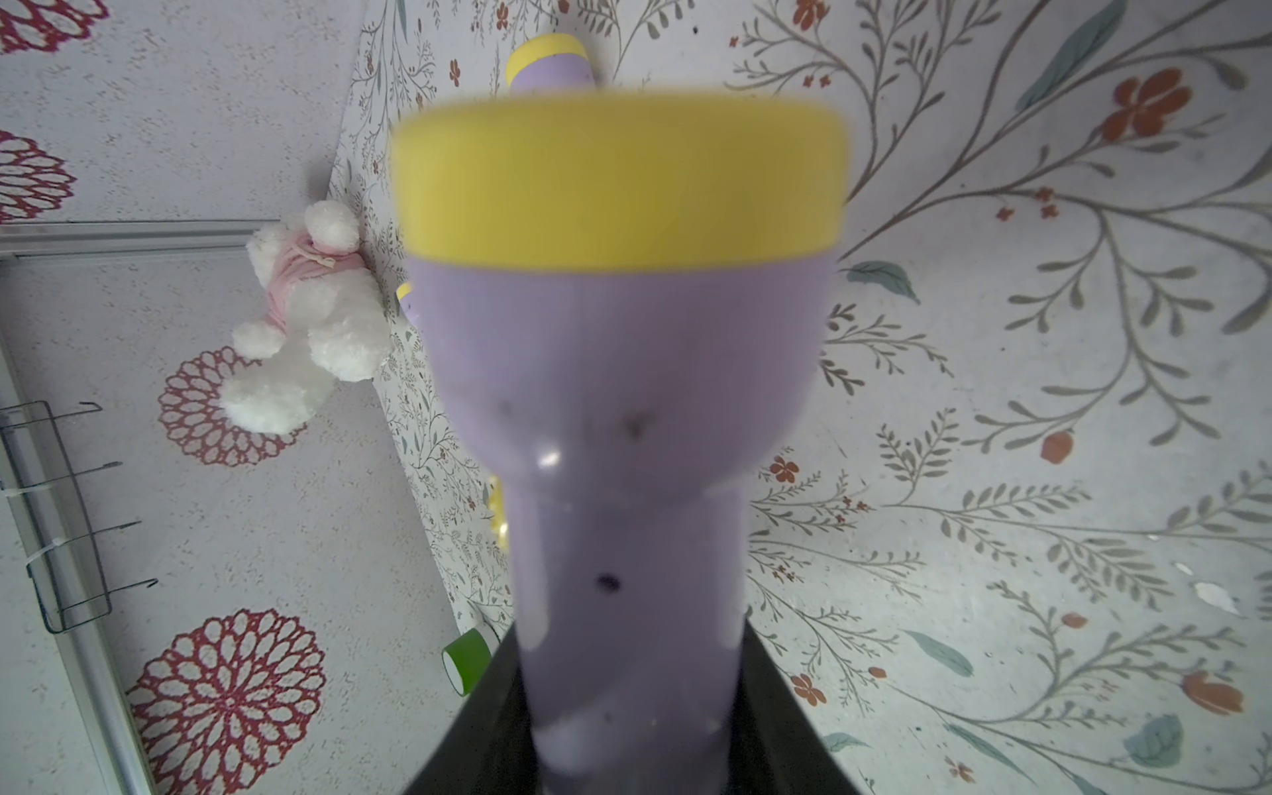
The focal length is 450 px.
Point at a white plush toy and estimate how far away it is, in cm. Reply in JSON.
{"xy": [320, 340], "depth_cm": 45.2}
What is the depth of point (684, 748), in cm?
7.1
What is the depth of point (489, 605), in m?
0.59
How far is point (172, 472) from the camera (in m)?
0.60
